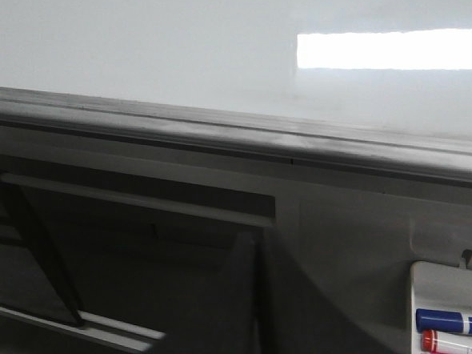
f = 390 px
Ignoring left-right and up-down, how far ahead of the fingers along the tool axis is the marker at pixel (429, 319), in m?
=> 0.139 m
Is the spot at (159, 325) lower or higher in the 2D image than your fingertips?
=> lower
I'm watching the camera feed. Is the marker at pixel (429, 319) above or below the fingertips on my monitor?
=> below
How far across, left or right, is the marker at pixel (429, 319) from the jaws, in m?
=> right: 0.132 m
